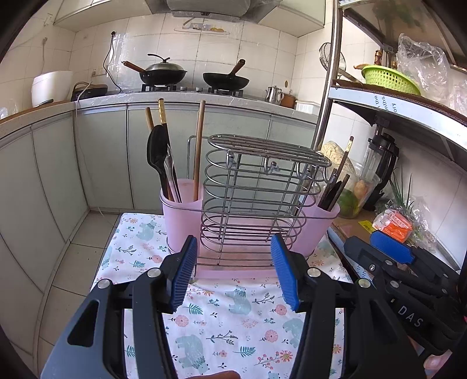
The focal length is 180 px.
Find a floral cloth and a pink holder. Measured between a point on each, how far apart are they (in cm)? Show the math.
Floral cloth: pixel (239, 325), depth ≈ 21.9 cm
Pink holder: pixel (182, 217), depth ≈ 22.2 cm
Offset across the image ≈ 18.6 cm
Depth offset = 22.2 - 21.9 = 0.3 cm
Total distance = sqrt(offset across the image^2 + depth offset^2) = sqrt(18.6^2 + 0.3^2) = 18.6 cm
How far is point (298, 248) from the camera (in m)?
0.288
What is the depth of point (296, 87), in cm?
124.9
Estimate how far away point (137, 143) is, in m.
0.843
